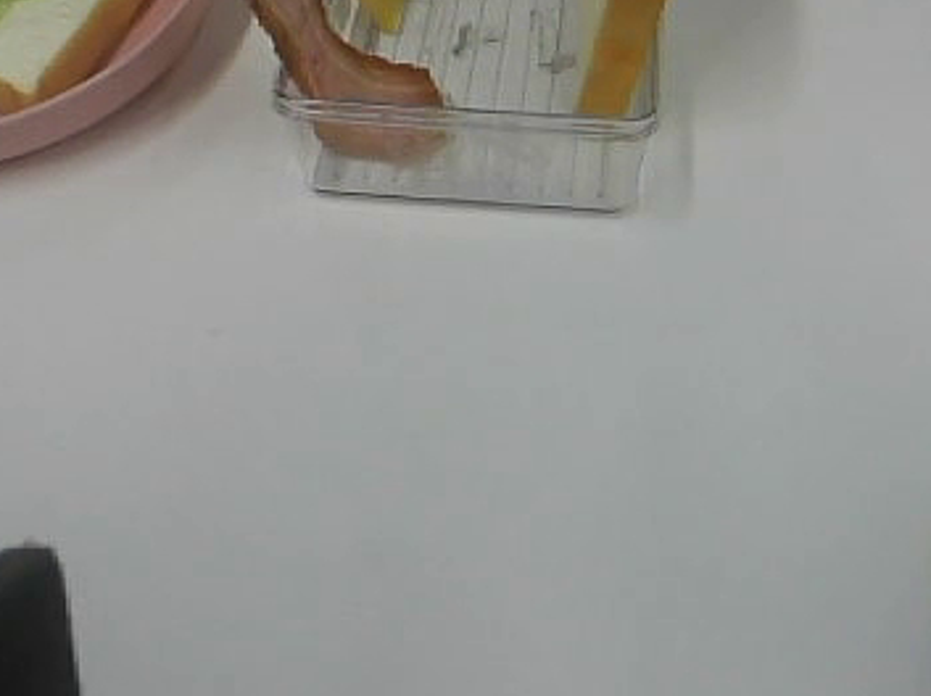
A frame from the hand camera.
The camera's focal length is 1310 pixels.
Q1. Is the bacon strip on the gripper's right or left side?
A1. left

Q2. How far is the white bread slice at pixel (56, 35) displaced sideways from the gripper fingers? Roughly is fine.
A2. 157 mm left

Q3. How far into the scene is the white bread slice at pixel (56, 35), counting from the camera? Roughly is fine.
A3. 507 mm

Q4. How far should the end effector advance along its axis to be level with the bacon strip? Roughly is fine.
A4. 355 mm

